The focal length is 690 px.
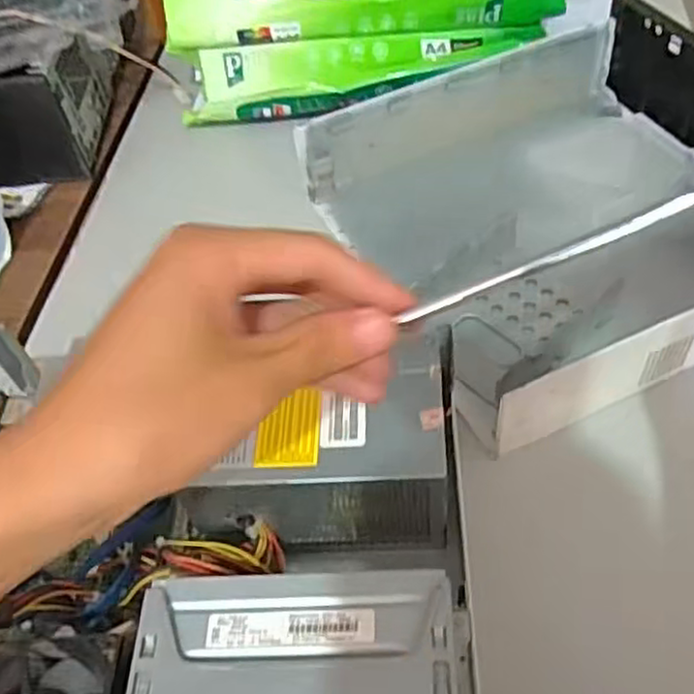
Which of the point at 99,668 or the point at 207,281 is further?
the point at 99,668

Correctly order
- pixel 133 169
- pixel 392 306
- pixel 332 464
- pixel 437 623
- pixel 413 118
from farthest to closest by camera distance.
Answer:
pixel 133 169
pixel 413 118
pixel 332 464
pixel 437 623
pixel 392 306

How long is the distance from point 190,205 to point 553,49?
38.5 cm

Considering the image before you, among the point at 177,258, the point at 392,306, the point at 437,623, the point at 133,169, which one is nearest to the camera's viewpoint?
the point at 177,258

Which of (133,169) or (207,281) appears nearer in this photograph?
(207,281)

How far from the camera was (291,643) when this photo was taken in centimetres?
30.3

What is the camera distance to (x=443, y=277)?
57.9 cm

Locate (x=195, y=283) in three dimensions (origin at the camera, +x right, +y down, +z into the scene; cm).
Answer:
(-4.7, -1.8, 22.5)

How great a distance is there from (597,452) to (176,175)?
53.3 centimetres

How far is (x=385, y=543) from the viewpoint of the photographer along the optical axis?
410 mm

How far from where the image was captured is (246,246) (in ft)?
0.77

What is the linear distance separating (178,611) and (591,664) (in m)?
0.23

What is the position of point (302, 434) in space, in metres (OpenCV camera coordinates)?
(-0.024, 0.050, 0.383)

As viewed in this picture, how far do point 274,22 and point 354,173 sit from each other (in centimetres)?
17.3

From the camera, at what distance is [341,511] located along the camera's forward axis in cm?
40.5

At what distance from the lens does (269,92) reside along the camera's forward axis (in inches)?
28.89

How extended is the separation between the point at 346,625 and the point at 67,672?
0.452 feet

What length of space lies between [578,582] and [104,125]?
0.69 meters

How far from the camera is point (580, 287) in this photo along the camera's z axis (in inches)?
21.62

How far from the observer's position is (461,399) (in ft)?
1.60

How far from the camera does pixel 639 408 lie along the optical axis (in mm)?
471

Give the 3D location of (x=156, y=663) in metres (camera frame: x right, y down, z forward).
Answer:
(-0.087, 0.144, 0.300)

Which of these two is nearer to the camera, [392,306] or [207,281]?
[207,281]
